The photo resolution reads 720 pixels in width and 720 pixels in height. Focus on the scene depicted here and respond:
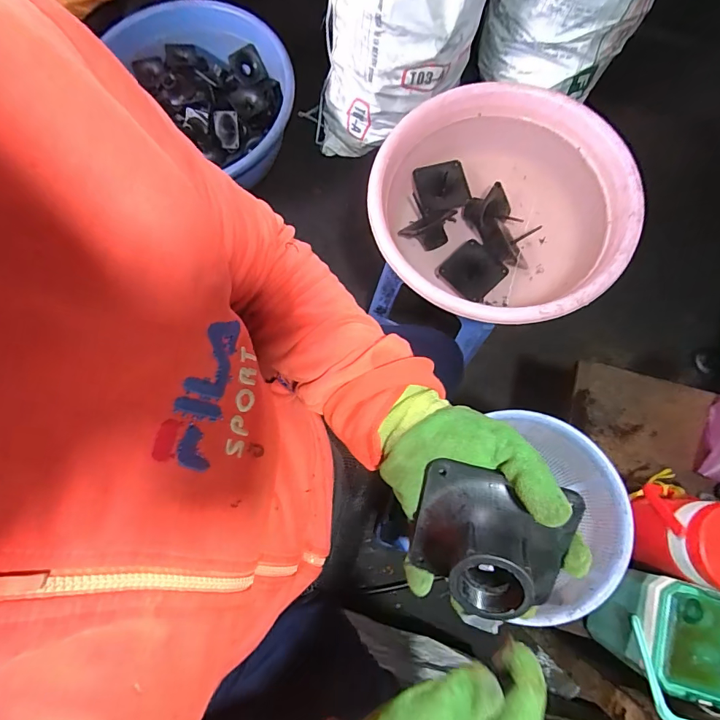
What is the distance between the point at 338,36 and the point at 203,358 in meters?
1.29

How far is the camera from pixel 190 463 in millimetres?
192

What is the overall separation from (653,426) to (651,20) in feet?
5.72

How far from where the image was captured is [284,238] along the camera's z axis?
0.34m

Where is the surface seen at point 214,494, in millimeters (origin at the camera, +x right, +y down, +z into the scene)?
(-74, 68, 201)

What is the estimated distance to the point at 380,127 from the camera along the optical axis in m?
1.28

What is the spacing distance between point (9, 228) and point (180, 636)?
0.619 ft

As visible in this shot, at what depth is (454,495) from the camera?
0.26 metres

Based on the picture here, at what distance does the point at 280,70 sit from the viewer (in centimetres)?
131.6

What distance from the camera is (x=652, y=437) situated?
0.74 metres

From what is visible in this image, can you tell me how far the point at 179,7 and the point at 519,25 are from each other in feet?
3.24

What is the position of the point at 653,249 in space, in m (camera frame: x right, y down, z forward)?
(1.071, -0.400, 1.583)

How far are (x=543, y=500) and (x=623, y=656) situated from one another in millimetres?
508

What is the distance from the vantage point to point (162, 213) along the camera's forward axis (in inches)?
6.96

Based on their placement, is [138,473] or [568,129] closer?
[138,473]

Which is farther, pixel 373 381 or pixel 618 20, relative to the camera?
pixel 618 20

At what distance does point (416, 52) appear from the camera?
107.8 centimetres

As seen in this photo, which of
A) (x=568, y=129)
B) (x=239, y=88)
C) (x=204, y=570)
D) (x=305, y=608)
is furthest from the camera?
(x=239, y=88)

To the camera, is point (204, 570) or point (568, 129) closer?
point (204, 570)

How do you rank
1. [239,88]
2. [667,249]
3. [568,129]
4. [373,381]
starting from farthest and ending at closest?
[667,249] > [239,88] > [568,129] > [373,381]

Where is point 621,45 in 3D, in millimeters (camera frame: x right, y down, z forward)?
(709, -852, 1207)

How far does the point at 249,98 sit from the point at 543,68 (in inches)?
33.61

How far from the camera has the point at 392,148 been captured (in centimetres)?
74.6
